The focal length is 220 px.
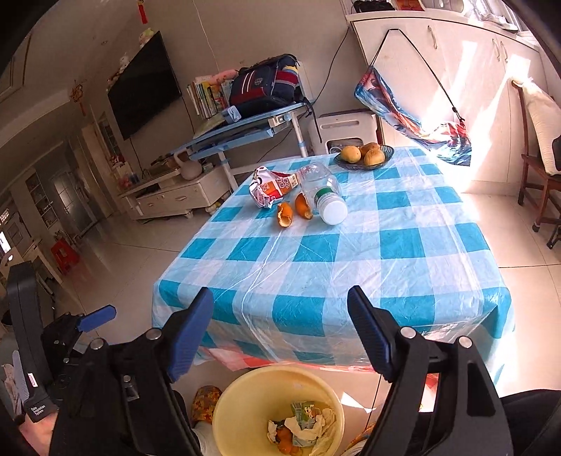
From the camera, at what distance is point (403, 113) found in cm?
74.3

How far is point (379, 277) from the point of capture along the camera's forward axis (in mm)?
205

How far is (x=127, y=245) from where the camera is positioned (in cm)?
177.5

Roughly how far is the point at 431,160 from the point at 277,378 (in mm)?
561

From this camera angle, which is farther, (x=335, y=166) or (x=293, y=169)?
(x=293, y=169)

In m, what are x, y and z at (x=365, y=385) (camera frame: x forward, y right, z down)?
(0.427, 0.219, 0.389)

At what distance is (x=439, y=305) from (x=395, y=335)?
0.422 ft

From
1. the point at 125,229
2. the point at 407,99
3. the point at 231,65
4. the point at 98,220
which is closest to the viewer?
the point at 407,99

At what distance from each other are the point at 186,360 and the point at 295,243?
0.797ft

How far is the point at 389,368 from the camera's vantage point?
0.06 m

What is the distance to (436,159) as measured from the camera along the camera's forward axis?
0.80 m

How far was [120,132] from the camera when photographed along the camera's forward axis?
1.81 meters

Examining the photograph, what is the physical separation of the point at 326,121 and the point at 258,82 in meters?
0.39

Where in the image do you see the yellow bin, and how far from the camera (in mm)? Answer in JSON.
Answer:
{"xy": [277, 410], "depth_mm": 400}

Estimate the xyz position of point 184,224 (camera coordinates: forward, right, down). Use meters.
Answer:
(1.621, -0.774, -0.086)

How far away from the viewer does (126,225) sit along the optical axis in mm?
2365

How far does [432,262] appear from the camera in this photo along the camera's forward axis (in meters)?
0.19

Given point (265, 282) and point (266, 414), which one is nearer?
point (265, 282)
